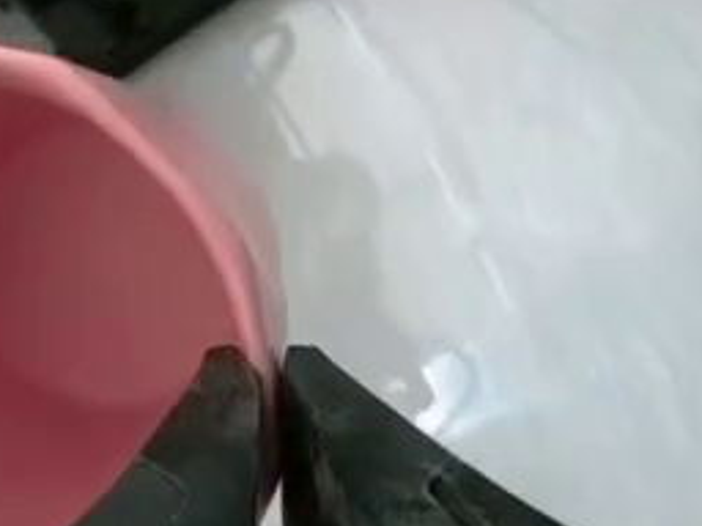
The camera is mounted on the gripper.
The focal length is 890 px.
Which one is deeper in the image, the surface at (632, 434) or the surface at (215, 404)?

The surface at (632, 434).

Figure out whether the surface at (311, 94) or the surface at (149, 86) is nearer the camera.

The surface at (311, 94).

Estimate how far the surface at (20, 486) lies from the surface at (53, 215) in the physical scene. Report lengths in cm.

~4.8 centimeters.

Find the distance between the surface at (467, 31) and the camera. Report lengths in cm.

~41.9 centimeters.

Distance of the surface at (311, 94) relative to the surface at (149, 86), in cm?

~12.1 centimeters.

